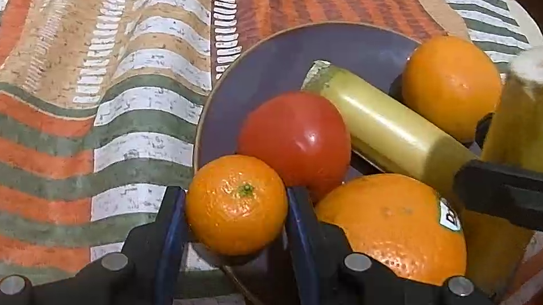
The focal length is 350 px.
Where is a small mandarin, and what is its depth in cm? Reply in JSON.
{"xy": [236, 204], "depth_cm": 10.1}
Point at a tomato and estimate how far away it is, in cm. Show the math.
Position in the image: (295, 139)
Endpoints: (256, 108), (347, 169)
Size in the image = sqrt((347 - 256)^2 + (169 - 108)^2) = 110 px
Physical size: about 4.4 cm
Depth = focal length * physical size / size in the image = 350 * 4.4 / 110 = 14.0 cm
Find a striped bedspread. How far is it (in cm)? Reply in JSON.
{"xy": [67, 25], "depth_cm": 19.8}
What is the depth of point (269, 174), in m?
0.112
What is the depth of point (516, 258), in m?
0.092
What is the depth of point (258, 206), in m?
0.103
